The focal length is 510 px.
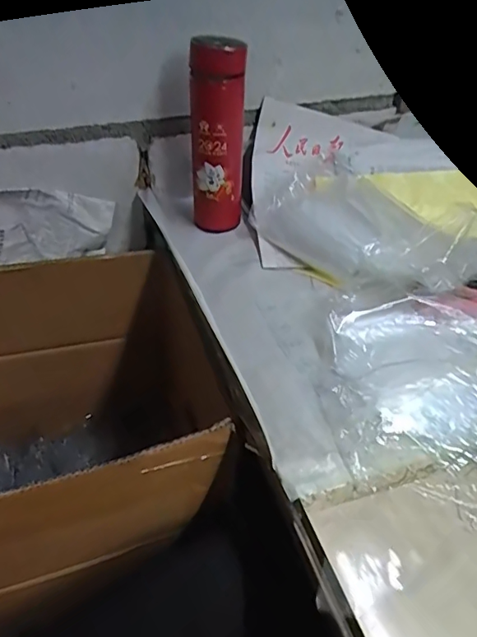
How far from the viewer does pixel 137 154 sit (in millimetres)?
760

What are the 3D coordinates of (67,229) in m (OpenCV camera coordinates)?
(-0.256, -0.134, 0.761)

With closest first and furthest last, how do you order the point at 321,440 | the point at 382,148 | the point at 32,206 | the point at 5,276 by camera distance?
the point at 321,440, the point at 5,276, the point at 32,206, the point at 382,148

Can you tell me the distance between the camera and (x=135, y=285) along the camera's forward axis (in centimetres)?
75.7

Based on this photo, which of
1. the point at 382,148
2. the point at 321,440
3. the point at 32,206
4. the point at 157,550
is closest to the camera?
the point at 321,440

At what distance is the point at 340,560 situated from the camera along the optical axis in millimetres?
370

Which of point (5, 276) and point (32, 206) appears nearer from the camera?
point (5, 276)

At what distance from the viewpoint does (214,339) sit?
56.1 centimetres

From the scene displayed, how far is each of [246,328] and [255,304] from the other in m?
0.047

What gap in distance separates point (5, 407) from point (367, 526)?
0.642m

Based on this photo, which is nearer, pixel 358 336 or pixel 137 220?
pixel 358 336

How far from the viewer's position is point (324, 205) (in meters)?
0.657

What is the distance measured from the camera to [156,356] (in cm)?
84.5

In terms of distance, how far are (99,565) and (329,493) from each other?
273 mm

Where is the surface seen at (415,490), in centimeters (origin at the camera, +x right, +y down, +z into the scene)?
(14.8, 14.4, 42.4)

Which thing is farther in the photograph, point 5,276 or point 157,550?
point 5,276

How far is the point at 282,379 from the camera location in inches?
19.83

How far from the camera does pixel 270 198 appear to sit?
26.84 inches

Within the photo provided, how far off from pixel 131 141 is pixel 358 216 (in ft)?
1.145

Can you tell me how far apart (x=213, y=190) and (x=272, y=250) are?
4.60 inches

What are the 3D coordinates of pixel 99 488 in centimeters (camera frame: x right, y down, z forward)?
(-12.4, 15.2, 45.5)

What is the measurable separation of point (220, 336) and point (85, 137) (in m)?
0.397

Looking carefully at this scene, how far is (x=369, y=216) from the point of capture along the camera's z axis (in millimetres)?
652
